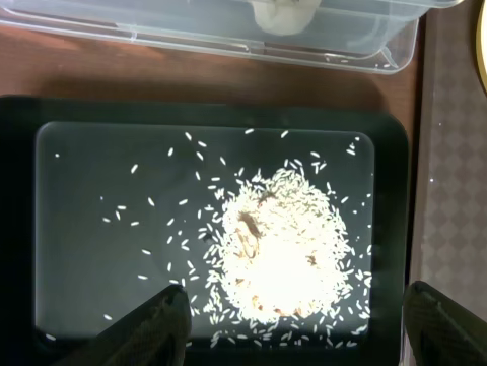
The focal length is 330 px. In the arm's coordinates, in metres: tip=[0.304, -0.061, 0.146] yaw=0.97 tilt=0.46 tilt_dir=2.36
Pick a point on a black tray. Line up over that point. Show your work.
Black tray: at (7, 204)
Where the gripper would land: (273, 228)
Offset right in the picture ≈ -0.175 m
Offset up in the picture ≈ 0.017 m
Picture right, in the arm's axes = (cos(yaw), sin(yaw)) = (cos(0.97), sin(0.97)) = (0.565, 0.825)
Picture up, in the arm's axes = (-sin(yaw), cos(yaw)) = (-0.825, 0.565)
Move = offset right * picture right + offset up * picture up = -0.175 * (0.565, 0.825) + 0.017 * (-0.825, 0.565) = (-0.113, -0.135) m
Target = tip + move = (0.304, -0.061) + (-0.113, -0.135) = (0.191, -0.196) m
Distance to move = sqrt((-0.113)^2 + (-0.135)^2) = 0.176 m
Lined up already (within 0.02 m)? 0.176 >= 0.02, so no
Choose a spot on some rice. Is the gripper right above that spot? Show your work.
Rice: at (272, 255)
Where the gripper would land: (273, 228)
Offset right in the picture ≈ 0.000 m
Offset up in the picture ≈ -0.019 m
Picture right, in the arm's axes = (cos(yaw), sin(yaw)) = (cos(0.97), sin(0.97)) = (0.565, 0.825)
Picture up, in the arm's axes = (-sin(yaw), cos(yaw)) = (-0.825, 0.565)
Move = offset right * picture right + offset up * picture up = 0.000 * (0.565, 0.825) + (-0.019) * (-0.825, 0.565) = (0.016, -0.011) m
Target = tip + move = (0.304, -0.061) + (0.016, -0.011) = (0.320, -0.072) m
Distance to move = sqrt(0.016^2 + (-0.011)^2) = 0.019 m
Lined up (within 0.02 m)? 0.019 < 0.02, so yes
